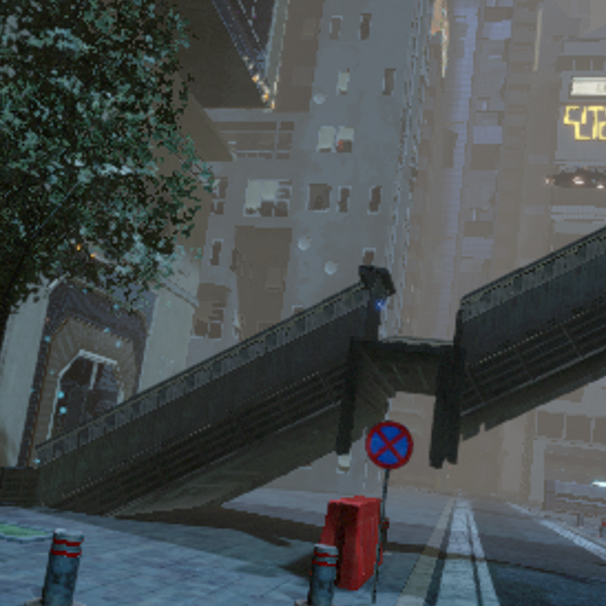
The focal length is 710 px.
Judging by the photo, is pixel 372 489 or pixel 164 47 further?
pixel 372 489

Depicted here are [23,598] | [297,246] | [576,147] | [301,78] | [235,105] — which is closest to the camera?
[23,598]

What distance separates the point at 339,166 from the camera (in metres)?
34.3

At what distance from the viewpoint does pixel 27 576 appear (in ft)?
20.0

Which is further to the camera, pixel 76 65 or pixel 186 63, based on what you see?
pixel 186 63

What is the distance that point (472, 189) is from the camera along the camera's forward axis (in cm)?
7290

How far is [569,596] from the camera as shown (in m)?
9.87

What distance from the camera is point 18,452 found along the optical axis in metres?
15.7

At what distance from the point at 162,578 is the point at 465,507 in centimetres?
2944

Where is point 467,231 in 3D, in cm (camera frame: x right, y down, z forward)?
(1657, -713, 7276)

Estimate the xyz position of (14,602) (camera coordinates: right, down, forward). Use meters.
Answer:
(-2.18, 2.27, 5.17)

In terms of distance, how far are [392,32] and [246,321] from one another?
1623 centimetres

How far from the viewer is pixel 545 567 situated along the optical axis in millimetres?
13050

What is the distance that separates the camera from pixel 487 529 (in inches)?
821

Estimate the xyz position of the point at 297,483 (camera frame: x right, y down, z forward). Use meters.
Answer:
(-0.29, 8.07, 31.16)

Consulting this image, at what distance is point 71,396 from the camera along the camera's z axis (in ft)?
54.8

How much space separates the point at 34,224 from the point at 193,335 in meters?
28.4

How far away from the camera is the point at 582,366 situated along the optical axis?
436 inches

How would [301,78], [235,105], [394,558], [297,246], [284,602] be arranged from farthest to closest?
[301,78]
[297,246]
[235,105]
[394,558]
[284,602]

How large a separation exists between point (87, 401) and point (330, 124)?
2224 centimetres

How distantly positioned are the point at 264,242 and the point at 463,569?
89.1 ft

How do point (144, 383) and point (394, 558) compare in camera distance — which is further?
point (144, 383)

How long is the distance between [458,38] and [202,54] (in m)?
61.0
